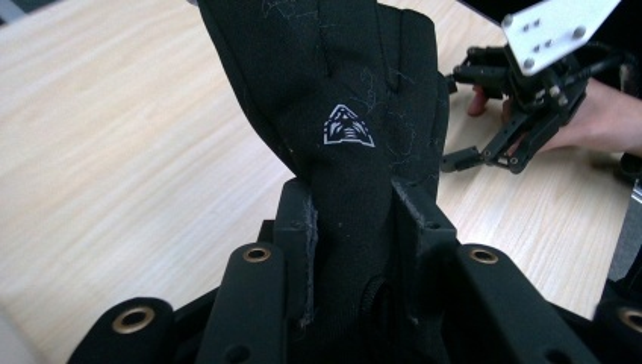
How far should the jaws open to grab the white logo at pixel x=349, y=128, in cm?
1.2 cm
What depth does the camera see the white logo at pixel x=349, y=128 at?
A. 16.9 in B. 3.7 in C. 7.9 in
B.
